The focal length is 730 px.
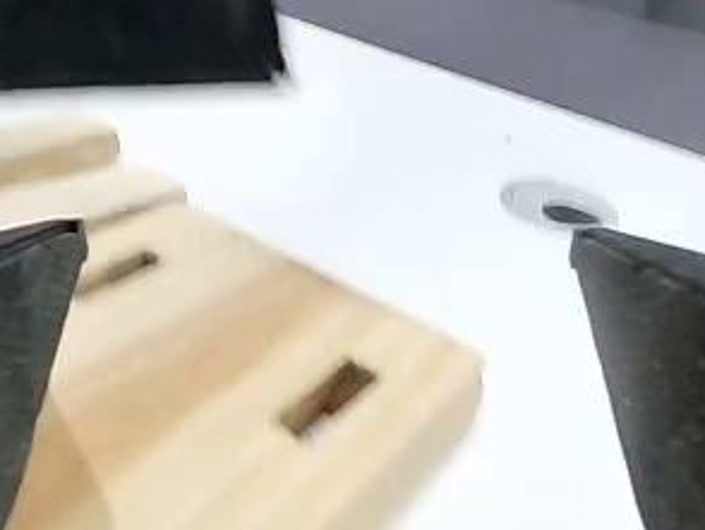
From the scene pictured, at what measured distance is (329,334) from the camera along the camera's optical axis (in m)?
0.227

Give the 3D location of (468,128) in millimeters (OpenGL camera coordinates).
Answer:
(71, 84, -440)

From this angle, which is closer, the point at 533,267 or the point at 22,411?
the point at 22,411

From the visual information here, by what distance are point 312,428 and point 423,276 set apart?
11.4cm

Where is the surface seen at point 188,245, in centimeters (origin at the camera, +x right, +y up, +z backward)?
(-5.9, 0.7, -25.9)

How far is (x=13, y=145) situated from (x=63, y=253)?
24.7cm

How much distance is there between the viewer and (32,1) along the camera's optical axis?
0.456 feet

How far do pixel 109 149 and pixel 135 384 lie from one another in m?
0.158

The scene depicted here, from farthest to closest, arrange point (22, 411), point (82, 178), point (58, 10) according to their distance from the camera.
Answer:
point (82, 178)
point (58, 10)
point (22, 411)

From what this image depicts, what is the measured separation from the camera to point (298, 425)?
0.203 meters

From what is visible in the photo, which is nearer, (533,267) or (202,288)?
(202,288)

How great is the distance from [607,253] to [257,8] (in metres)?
0.100

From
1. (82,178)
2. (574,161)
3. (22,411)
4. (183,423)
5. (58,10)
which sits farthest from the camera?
(574,161)

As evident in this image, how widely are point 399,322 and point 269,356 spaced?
0.144 ft

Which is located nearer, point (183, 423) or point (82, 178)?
point (183, 423)

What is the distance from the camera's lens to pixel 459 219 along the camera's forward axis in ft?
1.139

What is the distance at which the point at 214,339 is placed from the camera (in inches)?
8.61

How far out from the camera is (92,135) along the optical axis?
31.9cm

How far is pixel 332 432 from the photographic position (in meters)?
0.193

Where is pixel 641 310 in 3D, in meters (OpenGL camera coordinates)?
(0.031, -0.005, -0.080)

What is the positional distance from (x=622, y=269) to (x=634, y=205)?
319 millimetres

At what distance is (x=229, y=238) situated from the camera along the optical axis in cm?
26.6

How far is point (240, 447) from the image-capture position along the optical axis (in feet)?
0.608
